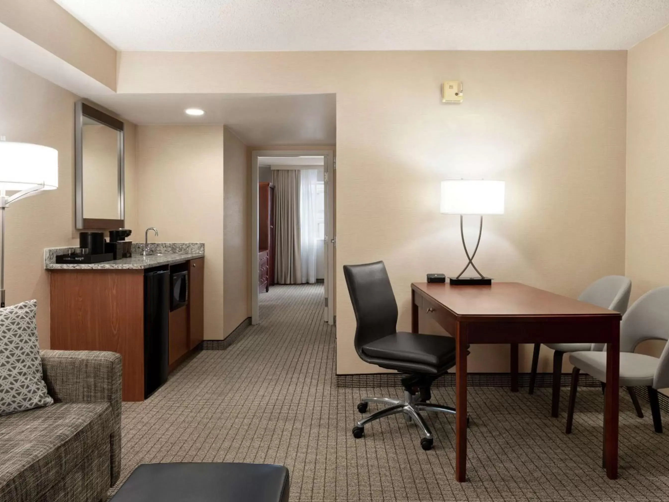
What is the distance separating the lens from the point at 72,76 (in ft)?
10.1

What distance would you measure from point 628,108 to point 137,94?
3.41 meters

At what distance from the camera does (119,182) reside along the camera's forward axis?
4.02m

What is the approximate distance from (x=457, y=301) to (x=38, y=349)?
191 cm

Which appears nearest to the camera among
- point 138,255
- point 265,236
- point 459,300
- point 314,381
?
point 459,300

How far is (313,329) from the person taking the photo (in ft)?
17.8

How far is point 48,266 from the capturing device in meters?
3.13

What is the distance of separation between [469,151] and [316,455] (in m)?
2.23

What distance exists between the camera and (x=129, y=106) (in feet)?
12.2

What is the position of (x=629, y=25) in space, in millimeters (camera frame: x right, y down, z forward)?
(1782, -1366, 2911)

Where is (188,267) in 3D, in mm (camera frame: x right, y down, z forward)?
(-1234, 141, 4074)

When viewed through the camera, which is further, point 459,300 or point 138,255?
point 138,255

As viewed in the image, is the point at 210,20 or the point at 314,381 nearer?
the point at 210,20

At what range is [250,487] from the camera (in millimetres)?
1320

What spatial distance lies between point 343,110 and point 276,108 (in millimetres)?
666

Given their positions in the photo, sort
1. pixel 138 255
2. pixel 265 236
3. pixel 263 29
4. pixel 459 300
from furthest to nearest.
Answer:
pixel 265 236
pixel 138 255
pixel 263 29
pixel 459 300

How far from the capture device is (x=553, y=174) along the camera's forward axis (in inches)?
132

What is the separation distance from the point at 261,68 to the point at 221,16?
580 mm

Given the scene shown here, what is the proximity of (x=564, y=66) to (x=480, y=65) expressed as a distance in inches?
22.7

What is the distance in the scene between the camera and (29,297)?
298cm

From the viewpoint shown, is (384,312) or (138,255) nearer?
(384,312)

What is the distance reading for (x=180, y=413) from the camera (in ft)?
9.55

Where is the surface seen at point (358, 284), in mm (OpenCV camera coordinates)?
(139, 195, 2775)
